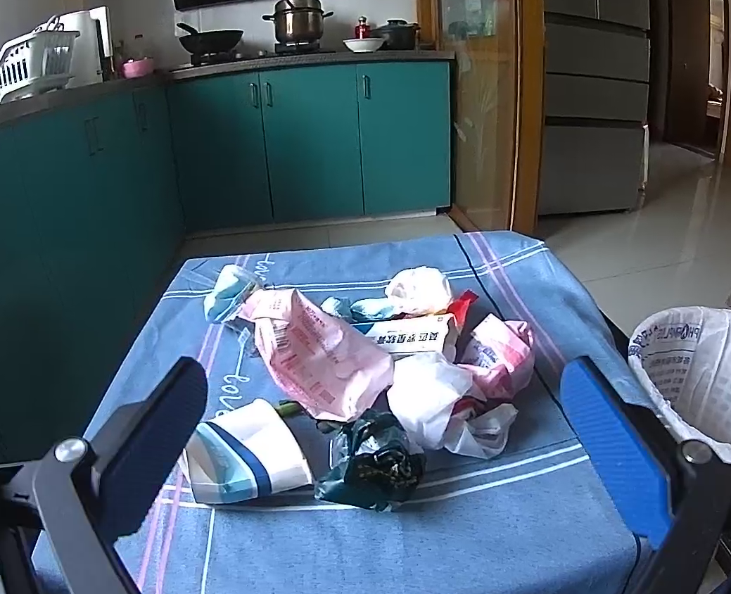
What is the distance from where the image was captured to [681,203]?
215.7 cm

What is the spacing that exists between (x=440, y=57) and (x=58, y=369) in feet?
6.045

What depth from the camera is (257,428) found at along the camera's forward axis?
12.22 inches

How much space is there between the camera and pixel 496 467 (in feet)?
0.987

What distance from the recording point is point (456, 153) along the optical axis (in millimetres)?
1913

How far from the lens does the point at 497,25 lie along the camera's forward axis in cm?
123.9

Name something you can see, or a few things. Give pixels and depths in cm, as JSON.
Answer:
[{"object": "crumpled dark green foil wrapper", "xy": [376, 459], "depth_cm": 26.7}, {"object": "desk", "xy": [400, 583], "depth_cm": 22.9}, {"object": "creased pink plastic bag", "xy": [323, 354], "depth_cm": 34.0}, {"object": "small printed carton", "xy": [411, 336], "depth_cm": 37.1}, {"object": "crushed paper cup", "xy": [249, 459], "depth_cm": 28.6}]

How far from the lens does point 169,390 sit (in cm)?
9.4

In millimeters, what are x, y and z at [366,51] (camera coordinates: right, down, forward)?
(-2, -1050, 1650)

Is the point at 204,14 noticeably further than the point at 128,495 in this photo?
Yes

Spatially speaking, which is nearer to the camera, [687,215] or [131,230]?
[131,230]

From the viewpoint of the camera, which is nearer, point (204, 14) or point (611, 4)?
point (611, 4)

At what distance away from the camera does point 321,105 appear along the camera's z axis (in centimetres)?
173.6

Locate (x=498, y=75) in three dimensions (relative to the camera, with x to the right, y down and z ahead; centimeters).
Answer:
(46.8, -76.8, 132.1)

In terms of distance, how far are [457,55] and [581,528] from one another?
6.232 ft

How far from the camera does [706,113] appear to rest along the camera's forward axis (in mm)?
3576

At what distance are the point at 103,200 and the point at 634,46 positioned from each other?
2.351m

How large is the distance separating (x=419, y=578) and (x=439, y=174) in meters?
1.935
